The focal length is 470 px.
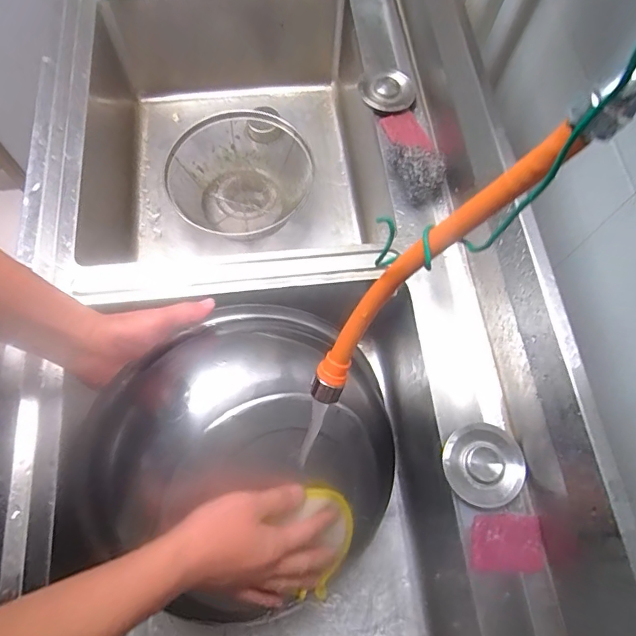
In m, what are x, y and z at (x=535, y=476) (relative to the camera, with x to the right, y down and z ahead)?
(0.224, 0.163, 0.488)

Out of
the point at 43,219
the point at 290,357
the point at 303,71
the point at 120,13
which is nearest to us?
the point at 290,357

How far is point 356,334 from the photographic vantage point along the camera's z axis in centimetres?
31.7

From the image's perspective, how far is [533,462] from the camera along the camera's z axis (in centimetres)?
49.7

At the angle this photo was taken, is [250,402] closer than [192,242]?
Yes

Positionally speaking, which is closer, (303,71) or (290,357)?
(290,357)

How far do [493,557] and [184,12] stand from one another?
0.950m

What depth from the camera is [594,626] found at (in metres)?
0.417

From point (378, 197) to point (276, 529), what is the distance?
0.701 meters

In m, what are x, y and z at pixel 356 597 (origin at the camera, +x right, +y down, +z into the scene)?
(0.051, 0.376, 0.637)

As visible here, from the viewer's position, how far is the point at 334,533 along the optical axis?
498mm

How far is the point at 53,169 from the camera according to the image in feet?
2.067

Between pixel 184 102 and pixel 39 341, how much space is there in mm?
686

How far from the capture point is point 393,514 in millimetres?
677

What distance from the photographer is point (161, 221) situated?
0.844 metres

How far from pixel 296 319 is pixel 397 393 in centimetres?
24.5

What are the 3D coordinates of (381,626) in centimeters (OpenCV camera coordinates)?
(8.4, 40.7, 62.5)

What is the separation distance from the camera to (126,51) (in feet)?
2.797

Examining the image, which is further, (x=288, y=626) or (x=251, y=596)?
(x=288, y=626)

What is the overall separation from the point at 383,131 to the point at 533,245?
0.998 ft

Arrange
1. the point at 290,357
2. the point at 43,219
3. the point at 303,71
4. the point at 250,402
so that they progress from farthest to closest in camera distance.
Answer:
the point at 303,71 → the point at 43,219 → the point at 290,357 → the point at 250,402

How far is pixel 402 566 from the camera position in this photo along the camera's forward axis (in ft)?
2.132

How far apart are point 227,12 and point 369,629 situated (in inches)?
39.52
